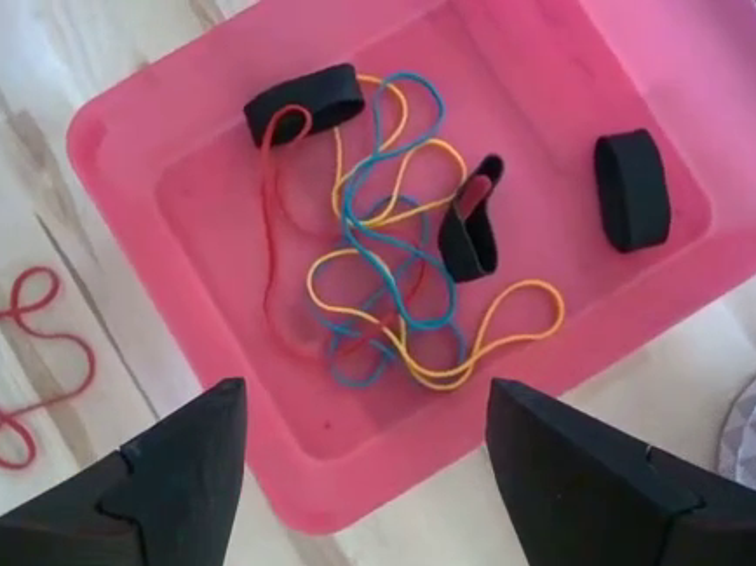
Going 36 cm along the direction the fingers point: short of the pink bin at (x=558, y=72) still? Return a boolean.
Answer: False
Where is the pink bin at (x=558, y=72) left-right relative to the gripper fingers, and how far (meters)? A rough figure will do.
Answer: right by 0.11
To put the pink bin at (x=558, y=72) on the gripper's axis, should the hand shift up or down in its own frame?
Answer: up
